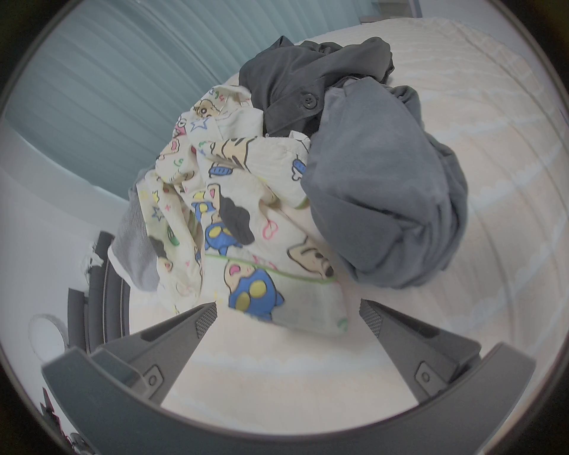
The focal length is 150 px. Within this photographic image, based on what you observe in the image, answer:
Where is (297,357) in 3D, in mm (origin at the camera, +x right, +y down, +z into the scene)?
(9, 97, 94)

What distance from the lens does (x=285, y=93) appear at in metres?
0.11

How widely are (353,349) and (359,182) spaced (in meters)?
0.11

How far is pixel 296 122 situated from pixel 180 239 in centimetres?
18.3

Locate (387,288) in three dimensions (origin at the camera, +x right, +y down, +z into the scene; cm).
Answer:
(6.9, 4.2, 8.8)

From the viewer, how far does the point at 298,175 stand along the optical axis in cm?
10.3

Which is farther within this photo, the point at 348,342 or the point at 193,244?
the point at 193,244

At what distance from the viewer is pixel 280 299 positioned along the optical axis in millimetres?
106

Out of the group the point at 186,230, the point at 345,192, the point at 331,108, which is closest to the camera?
the point at 345,192

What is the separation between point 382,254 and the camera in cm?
6.6

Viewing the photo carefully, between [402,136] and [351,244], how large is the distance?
6.5cm

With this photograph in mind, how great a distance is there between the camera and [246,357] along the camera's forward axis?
0.11 metres

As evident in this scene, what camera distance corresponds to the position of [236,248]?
0.12 metres

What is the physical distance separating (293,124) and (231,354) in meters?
0.22

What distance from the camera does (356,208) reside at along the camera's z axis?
70 millimetres

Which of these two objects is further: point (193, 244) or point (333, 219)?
point (193, 244)

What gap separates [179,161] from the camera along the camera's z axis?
17.1cm

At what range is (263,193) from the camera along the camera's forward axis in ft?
0.35

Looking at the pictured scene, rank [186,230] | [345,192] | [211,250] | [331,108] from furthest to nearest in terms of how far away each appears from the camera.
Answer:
[186,230]
[211,250]
[331,108]
[345,192]

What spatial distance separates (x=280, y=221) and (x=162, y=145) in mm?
1738

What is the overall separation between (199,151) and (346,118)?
0.12m

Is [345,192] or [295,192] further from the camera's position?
[295,192]

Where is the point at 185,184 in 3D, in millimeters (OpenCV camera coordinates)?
(-118, -50, 160)
